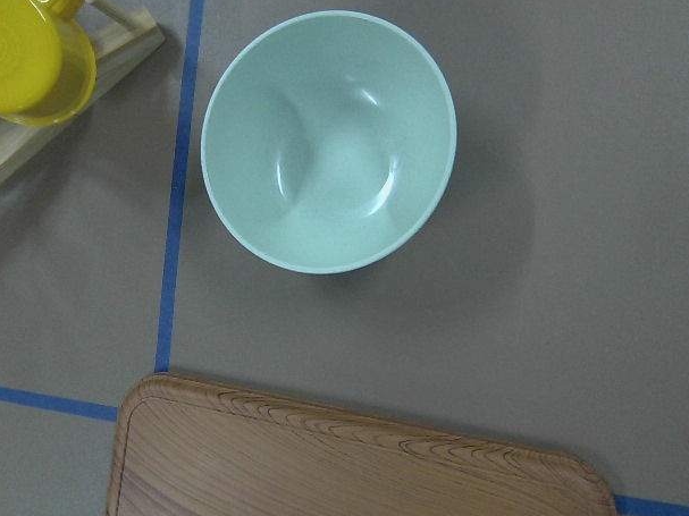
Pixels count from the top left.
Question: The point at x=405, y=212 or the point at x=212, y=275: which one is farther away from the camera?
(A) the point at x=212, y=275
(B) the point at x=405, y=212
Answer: A

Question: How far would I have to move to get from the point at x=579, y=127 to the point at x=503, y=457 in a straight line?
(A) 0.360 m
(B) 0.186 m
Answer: B

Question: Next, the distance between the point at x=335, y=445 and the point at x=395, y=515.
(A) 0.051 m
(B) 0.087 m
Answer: A

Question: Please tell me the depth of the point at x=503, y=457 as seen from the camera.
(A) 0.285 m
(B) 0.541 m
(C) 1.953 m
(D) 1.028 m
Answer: A

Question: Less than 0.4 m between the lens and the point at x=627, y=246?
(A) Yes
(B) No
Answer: A

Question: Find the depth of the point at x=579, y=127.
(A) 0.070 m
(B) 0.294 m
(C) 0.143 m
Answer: B

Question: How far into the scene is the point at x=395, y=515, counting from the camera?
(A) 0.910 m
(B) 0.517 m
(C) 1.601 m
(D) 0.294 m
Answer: D

